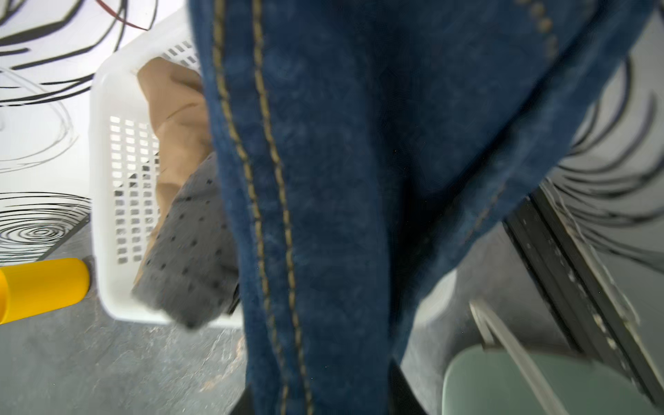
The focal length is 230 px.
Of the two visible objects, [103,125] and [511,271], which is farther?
[103,125]

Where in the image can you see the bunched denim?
(341, 180)

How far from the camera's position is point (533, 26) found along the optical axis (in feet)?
0.158

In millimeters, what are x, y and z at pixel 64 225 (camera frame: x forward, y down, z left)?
(491, 37, 554)

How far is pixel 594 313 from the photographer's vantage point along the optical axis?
0.721 feet

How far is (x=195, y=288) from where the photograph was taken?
155 mm

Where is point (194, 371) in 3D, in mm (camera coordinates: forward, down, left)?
(341, 225, 193)

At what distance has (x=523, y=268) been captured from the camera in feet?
0.697

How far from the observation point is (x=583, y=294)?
0.222m

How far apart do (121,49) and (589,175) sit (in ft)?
1.494

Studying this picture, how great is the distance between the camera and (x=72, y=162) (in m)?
0.363

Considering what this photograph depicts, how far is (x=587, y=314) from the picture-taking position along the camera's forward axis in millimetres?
219

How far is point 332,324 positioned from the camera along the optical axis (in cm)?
5.7

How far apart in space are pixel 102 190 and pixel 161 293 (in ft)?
0.655

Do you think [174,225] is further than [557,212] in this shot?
No

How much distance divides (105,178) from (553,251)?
0.485 meters

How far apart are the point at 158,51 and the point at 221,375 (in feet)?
1.244

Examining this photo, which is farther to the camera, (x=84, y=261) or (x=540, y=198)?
(x=84, y=261)
